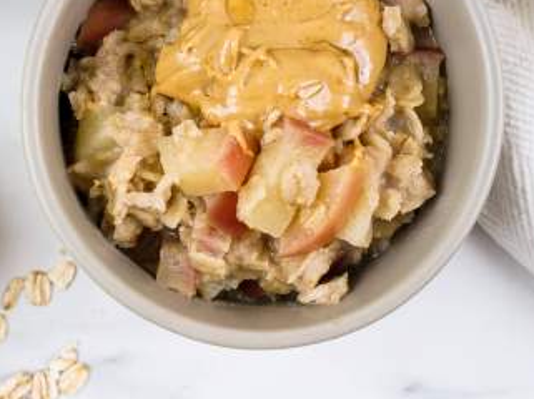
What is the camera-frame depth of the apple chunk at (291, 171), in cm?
42.1
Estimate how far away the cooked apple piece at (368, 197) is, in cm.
42.7
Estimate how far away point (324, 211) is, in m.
0.42
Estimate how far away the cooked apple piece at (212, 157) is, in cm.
42.3
